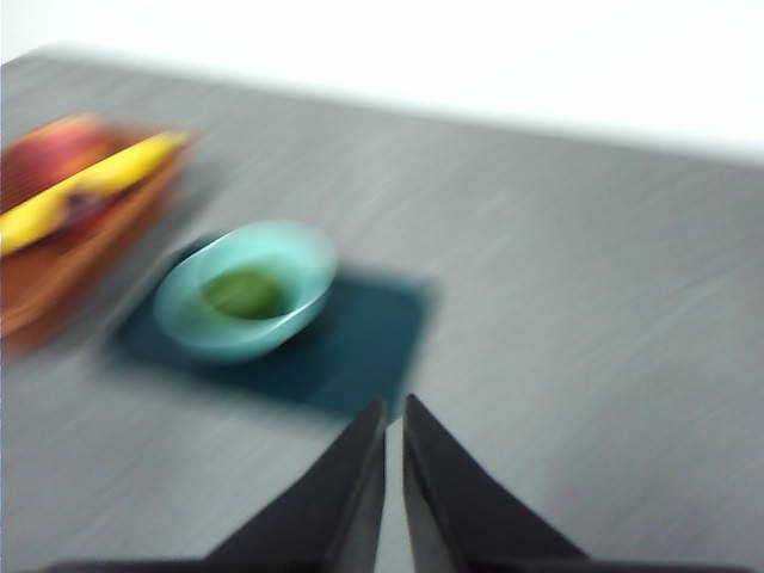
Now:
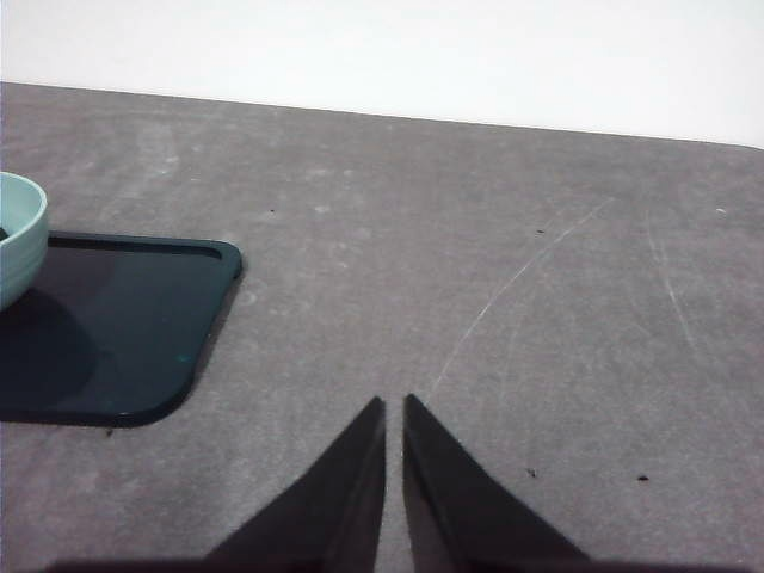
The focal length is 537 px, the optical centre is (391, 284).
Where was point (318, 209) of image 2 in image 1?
[489, 249]
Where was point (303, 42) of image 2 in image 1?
[491, 62]
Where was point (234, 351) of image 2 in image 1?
[427, 382]
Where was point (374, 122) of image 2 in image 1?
[545, 139]
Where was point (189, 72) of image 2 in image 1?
[389, 82]
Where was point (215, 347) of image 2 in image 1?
[415, 377]
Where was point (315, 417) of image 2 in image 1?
[479, 444]
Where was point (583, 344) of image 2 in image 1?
[688, 415]
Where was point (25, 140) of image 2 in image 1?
[272, 157]
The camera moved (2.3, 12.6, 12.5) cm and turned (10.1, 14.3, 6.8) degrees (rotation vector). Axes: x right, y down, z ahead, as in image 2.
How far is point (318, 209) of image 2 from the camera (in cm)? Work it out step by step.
Same point in image 1: (489, 249)
Lens distortion: small
Corrected for the turn = (489, 249) rotated by (-10.1, -14.3, -6.8) degrees = (355, 341)
Disparity in y = 341 − 209 = 132 px
Pixels from centre = 341 − 284 = 57 px
Depth = (focal length × move down − pixels from centre × move ahead) / disparity = (537 × 12.6 − 57 × 12.5) / 132 = (6766.2 − 712.5) / 132 = 6053.7 / 132 = 45.9 cm
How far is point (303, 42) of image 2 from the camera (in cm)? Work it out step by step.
Same point in image 1: (491, 62)
Lens distortion: small
Corrected for the turn = (491, 62) rotated by (-10.1, -14.3, -6.8) degrees = (334, 166)
Disparity in y = 166 − 42 = 124 px
Pixels from centre = 166 − 284 = -118 px
Depth = (focal length × move down − pixels from centre × move ahead) / disparity = (537 × 12.6 − (-118) × 12.5) / 124 = (6766.2 − (-1475)) / 124 = 8241.2 / 124 = 66.5 cm
